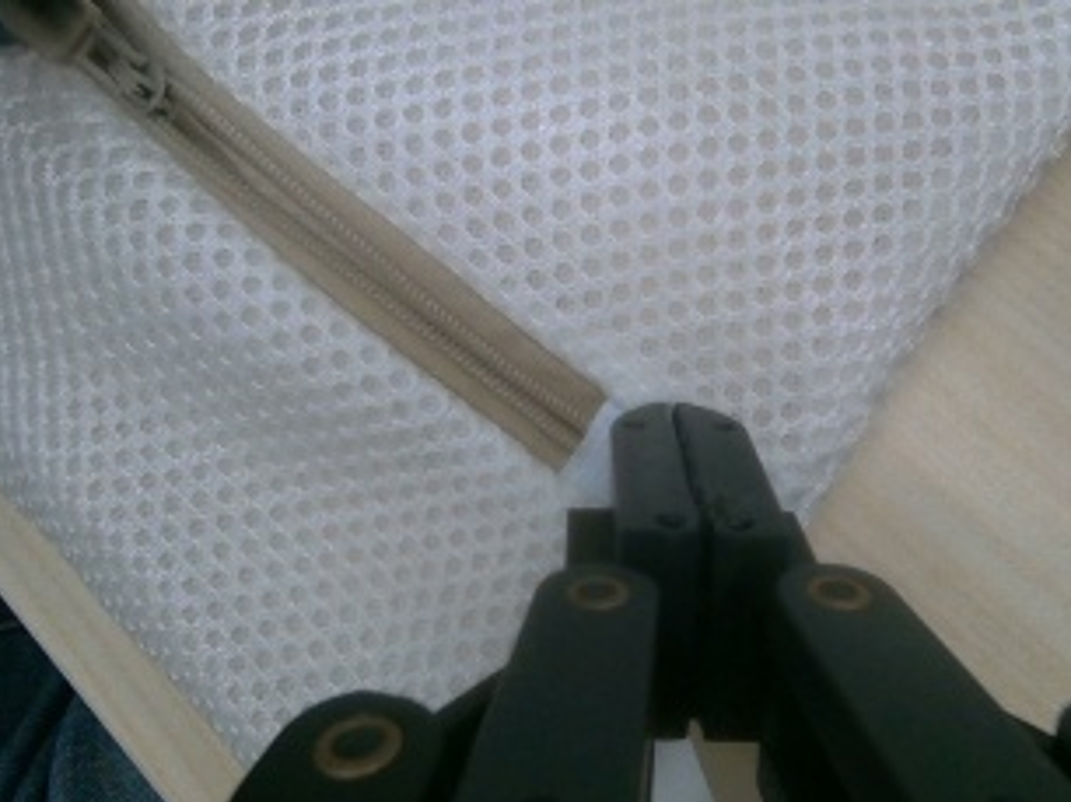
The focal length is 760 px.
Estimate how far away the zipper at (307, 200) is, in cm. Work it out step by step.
True span ≈ 1.4 cm
Edges: (271, 244), (327, 177)
Span in the image = sqrt((327 - 271)^2 + (244 - 177)^2) = 87 px
Depth = focal length * true span / span in the image = 760 * 1.4 / 87 = 12.2 cm
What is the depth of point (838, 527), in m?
0.110
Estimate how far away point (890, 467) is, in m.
0.111
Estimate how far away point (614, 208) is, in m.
0.116
